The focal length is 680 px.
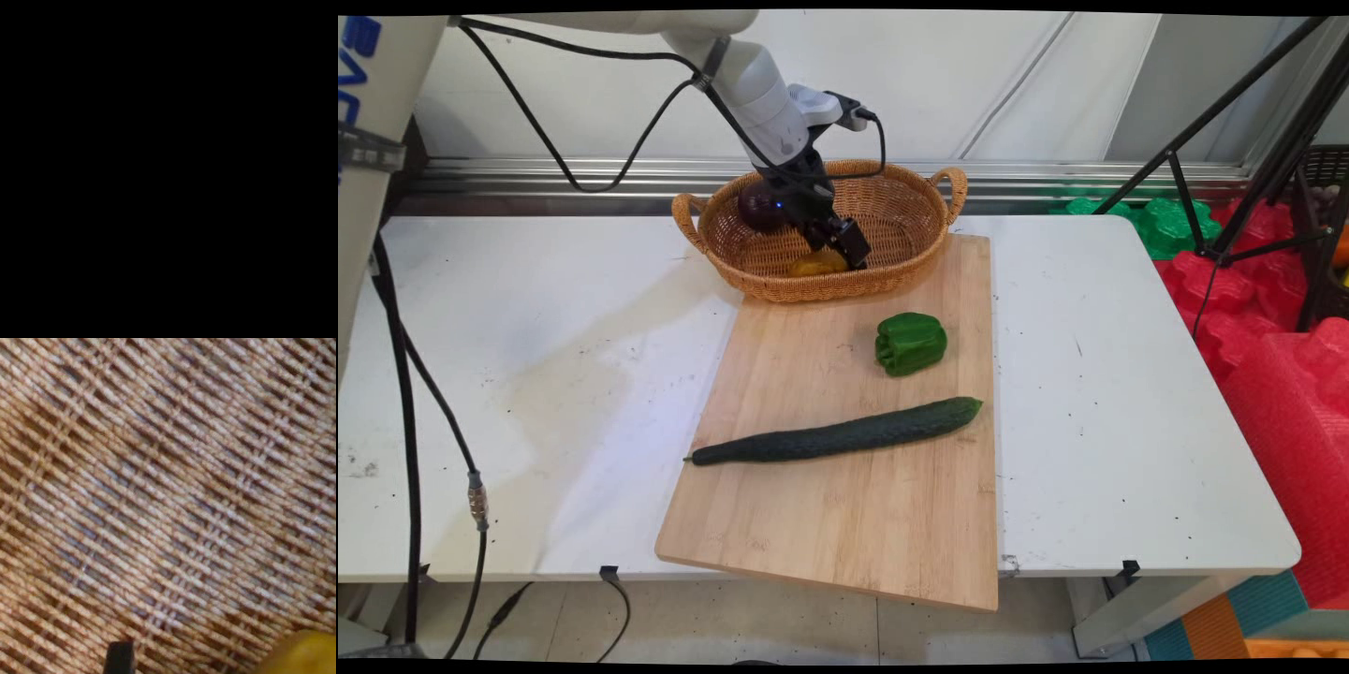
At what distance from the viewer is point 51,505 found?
0.709ft

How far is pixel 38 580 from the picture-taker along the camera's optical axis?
0.704 ft

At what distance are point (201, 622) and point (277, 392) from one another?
8.2cm

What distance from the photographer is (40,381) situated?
0.717 feet

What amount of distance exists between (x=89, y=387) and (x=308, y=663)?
11.0cm

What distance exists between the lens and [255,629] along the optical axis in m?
0.23

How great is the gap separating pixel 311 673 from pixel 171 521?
0.231ft

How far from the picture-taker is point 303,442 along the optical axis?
233 mm

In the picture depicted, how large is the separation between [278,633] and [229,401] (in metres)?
0.08

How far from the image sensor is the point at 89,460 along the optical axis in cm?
21.9

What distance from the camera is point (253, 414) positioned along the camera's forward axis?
232mm

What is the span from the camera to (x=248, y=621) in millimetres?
224

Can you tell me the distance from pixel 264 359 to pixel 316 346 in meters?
0.02

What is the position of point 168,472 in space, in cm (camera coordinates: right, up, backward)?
(0.0, 1.1, -22.6)

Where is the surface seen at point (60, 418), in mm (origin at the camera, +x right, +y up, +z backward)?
(-34, 28, -218)

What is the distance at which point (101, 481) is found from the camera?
220 mm

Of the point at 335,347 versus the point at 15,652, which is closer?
the point at 15,652

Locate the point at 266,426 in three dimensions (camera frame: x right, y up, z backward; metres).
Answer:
(0.033, 0.027, -0.232)

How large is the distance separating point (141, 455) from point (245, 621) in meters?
0.07
